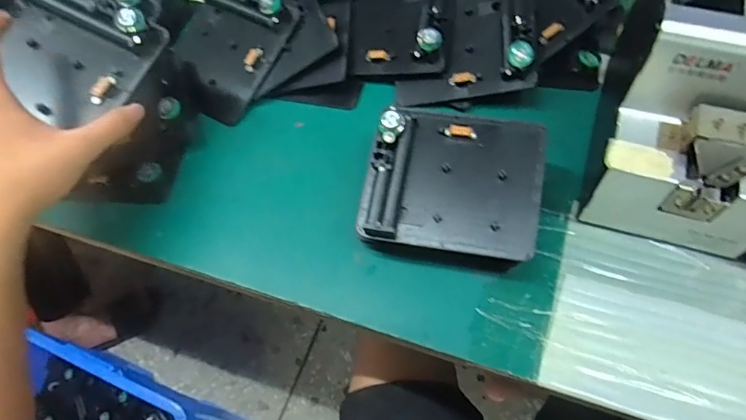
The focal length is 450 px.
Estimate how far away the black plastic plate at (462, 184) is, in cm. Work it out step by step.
Edge pixels: (365, 174), (541, 200)
True size ≈ 13.6 cm
Size in pixels = √((541 - 365)² + (200 - 174)²) = 178 px
Depth = focal length × true size / size in pixels = 450 × 13.6 / 178 = 34.4 cm
